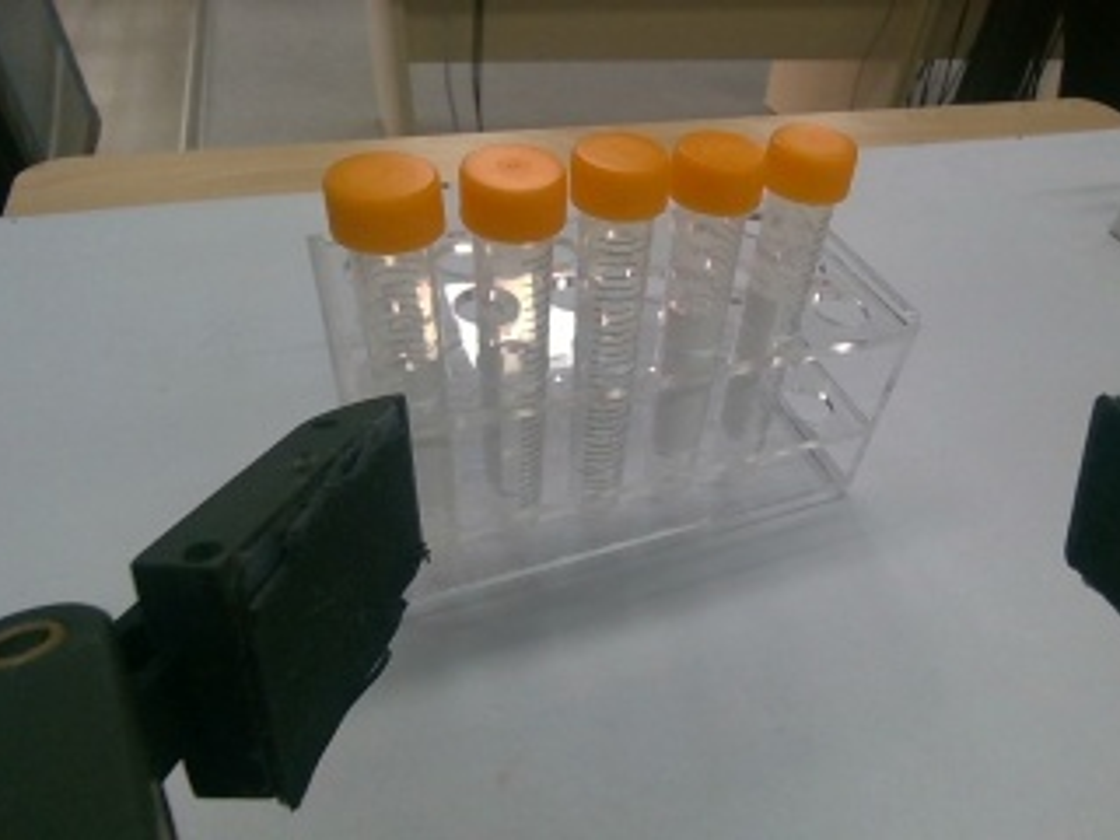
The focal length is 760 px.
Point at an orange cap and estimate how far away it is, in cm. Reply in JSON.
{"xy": [383, 194], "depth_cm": 13.5}
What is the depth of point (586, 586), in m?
0.222
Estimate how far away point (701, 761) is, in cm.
18.9
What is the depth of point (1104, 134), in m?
0.558
